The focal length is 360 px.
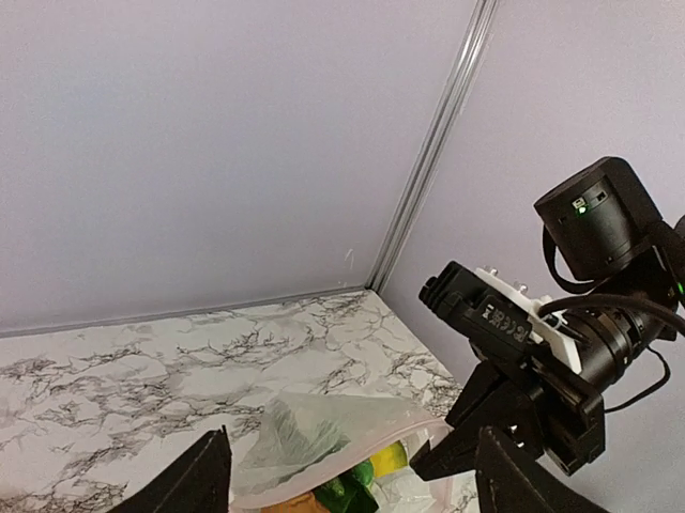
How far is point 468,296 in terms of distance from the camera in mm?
147

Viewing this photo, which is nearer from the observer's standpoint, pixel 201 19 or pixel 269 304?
pixel 201 19

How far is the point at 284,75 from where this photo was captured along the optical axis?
0.478 meters

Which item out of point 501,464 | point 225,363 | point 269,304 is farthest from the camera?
point 269,304

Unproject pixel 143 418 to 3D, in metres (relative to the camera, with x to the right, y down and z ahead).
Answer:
(-0.276, 0.208, 0.401)

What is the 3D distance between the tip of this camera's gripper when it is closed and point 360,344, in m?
0.593

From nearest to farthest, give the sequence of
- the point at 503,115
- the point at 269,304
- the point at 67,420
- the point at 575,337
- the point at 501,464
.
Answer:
the point at 501,464 < the point at 575,337 < the point at 67,420 < the point at 503,115 < the point at 269,304

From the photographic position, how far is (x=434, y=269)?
0.758 m

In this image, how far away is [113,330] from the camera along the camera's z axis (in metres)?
0.499

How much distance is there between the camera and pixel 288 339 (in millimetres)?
628

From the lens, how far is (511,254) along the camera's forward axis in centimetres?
61.5

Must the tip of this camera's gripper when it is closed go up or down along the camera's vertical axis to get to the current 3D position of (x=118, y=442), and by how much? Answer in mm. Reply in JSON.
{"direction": "down", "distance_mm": 175}

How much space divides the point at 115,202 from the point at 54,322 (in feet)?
0.788

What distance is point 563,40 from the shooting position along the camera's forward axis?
0.473 m

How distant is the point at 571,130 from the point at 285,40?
0.475m

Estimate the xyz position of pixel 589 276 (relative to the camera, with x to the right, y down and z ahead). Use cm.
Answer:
(14.9, 0.8, 19.0)

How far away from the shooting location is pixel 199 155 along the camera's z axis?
47.8 cm

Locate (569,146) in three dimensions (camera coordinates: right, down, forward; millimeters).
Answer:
(367, -194, 504)

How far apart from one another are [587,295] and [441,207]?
0.566m

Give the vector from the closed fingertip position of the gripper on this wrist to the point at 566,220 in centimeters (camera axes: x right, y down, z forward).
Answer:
(12.9, -7.9, 9.6)

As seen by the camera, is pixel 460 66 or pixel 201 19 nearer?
pixel 201 19

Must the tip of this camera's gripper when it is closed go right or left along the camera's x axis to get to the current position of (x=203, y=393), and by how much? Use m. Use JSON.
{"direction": "left", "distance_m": 0.212}

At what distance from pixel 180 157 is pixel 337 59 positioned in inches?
11.18

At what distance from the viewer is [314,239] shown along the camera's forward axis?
0.700 m

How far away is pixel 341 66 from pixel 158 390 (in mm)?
564

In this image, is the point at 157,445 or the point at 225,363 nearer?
the point at 157,445
